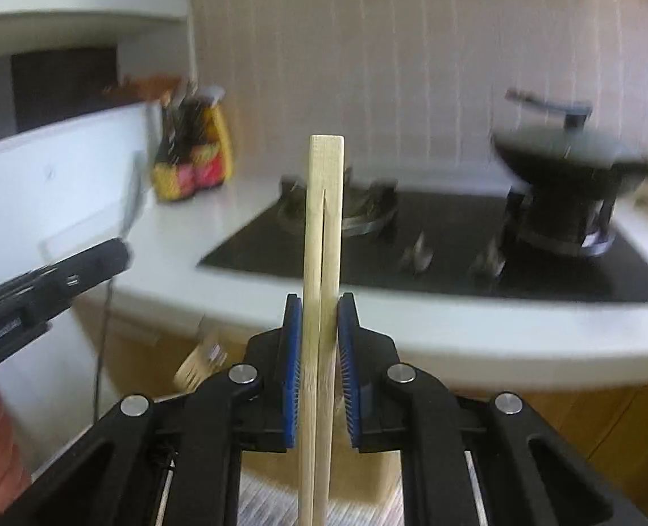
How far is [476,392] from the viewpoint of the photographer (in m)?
0.344

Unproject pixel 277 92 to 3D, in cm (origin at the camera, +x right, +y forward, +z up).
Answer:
(-12.3, 84.1, 44.7)

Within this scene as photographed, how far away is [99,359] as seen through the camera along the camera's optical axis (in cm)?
65.9

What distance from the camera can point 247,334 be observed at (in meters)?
0.397

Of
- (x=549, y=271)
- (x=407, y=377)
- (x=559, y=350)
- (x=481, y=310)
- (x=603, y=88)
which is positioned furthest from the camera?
(x=603, y=88)

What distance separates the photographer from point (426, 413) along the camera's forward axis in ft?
0.235

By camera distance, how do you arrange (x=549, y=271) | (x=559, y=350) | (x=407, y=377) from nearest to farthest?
1. (x=407, y=377)
2. (x=559, y=350)
3. (x=549, y=271)

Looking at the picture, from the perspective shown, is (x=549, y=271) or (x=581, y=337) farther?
(x=549, y=271)

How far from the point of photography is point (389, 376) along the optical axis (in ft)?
0.270

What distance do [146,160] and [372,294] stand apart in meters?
0.679

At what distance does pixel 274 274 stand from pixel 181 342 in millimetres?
182

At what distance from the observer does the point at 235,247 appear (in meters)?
0.552

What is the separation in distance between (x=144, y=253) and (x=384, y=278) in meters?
0.408

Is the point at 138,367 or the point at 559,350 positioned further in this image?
the point at 138,367

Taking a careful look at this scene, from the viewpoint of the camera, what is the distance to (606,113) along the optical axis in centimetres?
59.2

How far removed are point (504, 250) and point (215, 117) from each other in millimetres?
778

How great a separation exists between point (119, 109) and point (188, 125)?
0.191 meters

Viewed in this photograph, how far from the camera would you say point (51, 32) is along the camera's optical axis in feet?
1.681

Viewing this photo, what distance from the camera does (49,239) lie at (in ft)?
1.763

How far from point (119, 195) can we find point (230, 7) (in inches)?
23.28

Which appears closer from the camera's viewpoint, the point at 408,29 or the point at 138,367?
the point at 138,367

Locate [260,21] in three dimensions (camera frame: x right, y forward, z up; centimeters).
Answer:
(-17.1, 75.1, 63.2)

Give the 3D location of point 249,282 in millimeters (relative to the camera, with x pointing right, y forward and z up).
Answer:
(-99, 461, -27)
